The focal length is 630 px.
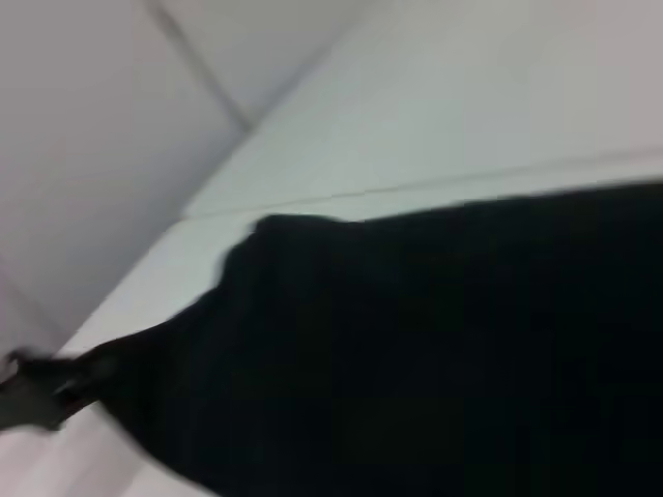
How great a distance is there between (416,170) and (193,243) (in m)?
0.311

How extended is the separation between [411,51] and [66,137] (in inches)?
18.40

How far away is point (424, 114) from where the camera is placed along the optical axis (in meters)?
0.607

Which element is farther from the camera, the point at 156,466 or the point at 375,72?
the point at 375,72

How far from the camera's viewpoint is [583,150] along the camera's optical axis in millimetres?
418

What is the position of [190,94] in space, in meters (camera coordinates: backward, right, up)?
(-0.933, -0.219, 0.231)

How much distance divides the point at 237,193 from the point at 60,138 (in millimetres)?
271

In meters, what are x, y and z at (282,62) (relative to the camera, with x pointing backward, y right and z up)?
(-1.009, -0.089, 0.302)

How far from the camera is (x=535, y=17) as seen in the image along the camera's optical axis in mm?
624

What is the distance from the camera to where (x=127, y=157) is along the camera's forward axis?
0.896 metres

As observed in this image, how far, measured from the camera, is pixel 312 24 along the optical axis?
1030mm

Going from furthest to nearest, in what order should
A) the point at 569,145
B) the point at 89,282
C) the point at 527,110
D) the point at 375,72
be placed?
1. the point at 89,282
2. the point at 375,72
3. the point at 527,110
4. the point at 569,145

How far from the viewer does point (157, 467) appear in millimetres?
462

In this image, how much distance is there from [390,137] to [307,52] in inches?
18.81

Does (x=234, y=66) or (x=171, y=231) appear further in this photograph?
(x=234, y=66)

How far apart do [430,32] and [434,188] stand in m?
0.354

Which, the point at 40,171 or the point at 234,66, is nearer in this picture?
the point at 40,171

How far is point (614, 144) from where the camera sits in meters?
0.403

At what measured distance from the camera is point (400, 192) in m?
0.524

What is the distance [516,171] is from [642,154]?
0.289 feet

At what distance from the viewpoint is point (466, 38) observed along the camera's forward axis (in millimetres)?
689

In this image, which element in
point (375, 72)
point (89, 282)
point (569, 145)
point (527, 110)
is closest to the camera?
point (569, 145)

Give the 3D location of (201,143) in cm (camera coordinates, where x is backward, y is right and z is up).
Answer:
(-95.5, -20.7, 16.3)
